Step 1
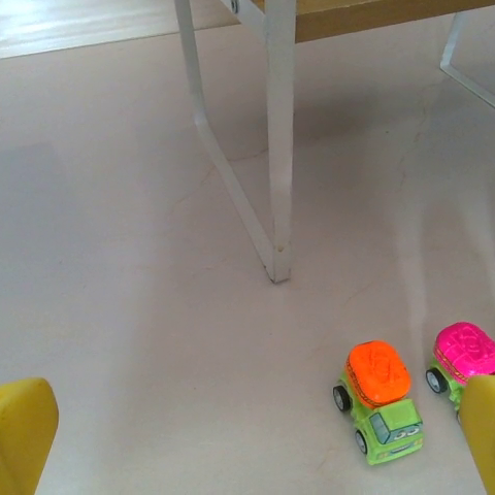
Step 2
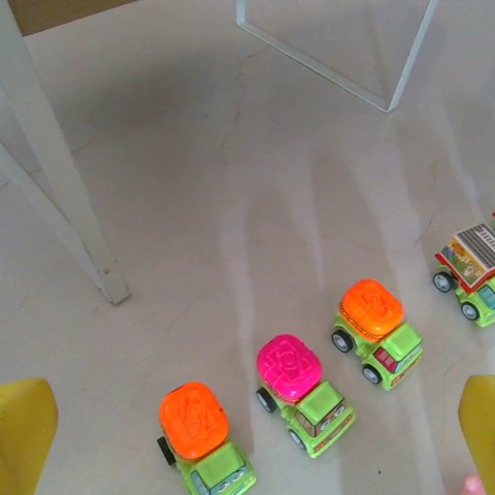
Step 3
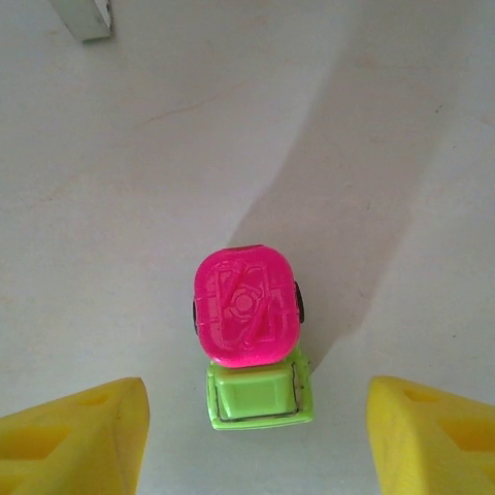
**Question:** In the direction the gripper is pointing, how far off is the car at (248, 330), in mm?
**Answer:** About 8 mm.

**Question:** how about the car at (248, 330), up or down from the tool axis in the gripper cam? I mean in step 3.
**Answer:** Camera frame says up.

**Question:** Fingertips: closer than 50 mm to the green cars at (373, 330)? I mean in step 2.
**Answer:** no

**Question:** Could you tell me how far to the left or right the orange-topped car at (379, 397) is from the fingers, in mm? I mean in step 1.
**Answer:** I'd say 57 mm right.

